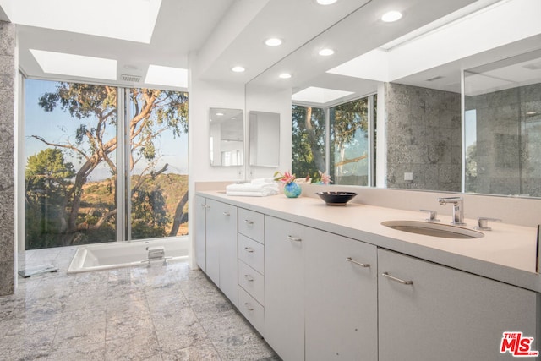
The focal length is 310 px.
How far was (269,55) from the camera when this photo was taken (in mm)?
2660

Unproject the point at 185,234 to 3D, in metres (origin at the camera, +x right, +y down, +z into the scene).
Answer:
(-1.28, 0.81, 4.68)

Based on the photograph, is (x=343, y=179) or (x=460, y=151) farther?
(x=343, y=179)

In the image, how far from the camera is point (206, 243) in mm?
2914

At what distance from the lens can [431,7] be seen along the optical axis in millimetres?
1579

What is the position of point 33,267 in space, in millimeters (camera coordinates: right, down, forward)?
(-2498, 917, 3277)

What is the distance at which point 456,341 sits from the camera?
2.50 ft

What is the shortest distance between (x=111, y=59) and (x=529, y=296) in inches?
154

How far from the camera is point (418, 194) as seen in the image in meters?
1.64

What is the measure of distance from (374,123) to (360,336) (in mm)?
1253

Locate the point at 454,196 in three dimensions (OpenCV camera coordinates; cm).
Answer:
(86, 8, 146)

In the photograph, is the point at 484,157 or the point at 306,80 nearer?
the point at 484,157

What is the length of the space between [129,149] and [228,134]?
67.4 inches

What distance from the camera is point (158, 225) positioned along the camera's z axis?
14.8ft

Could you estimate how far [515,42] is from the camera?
1.22 metres

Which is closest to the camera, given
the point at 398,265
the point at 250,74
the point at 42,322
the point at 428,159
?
the point at 398,265

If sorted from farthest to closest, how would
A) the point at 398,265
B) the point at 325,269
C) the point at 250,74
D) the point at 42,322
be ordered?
1. the point at 250,74
2. the point at 42,322
3. the point at 325,269
4. the point at 398,265

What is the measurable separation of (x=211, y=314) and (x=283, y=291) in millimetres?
934

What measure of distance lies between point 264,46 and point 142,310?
2.23 metres

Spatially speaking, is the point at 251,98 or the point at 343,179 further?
the point at 251,98

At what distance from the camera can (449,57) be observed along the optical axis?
146 cm

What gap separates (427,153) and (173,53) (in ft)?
9.16

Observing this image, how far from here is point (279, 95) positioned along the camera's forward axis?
2.93m
